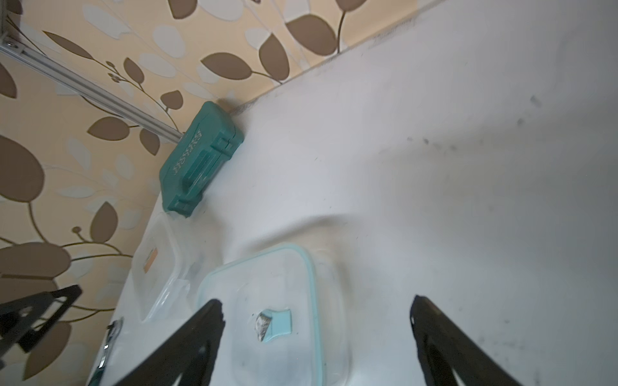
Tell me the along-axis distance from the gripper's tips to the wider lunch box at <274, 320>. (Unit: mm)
108
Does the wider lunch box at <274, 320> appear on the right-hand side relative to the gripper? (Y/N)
N
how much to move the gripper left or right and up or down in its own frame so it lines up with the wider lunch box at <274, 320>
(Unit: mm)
left by 49, down by 166
